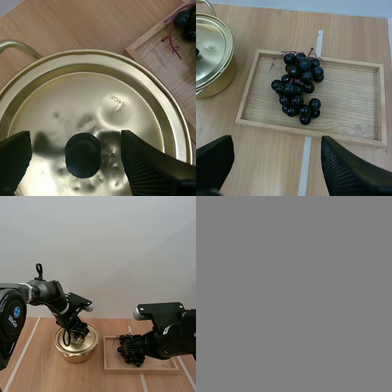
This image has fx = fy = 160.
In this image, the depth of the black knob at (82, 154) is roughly 10.0 cm.
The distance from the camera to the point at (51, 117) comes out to 13.0 cm.
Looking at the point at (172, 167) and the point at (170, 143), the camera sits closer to the point at (172, 167).
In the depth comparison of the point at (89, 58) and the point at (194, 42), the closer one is the point at (89, 58).
